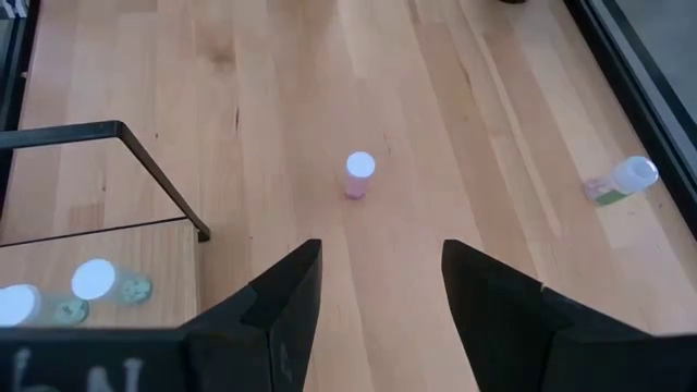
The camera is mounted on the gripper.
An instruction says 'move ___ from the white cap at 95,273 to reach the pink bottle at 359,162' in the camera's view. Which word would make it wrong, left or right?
left

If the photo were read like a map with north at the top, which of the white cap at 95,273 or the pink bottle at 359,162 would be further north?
the pink bottle

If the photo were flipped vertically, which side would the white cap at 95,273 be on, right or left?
left

